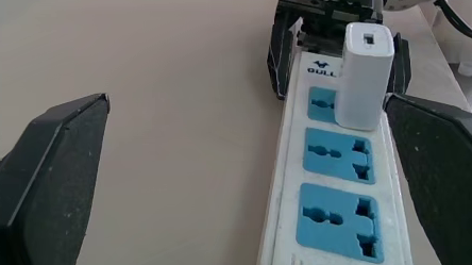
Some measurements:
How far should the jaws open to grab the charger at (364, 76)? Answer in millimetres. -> 23 millimetres.
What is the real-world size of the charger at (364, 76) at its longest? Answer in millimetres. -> 57 millimetres.
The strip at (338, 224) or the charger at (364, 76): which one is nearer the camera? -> The strip.
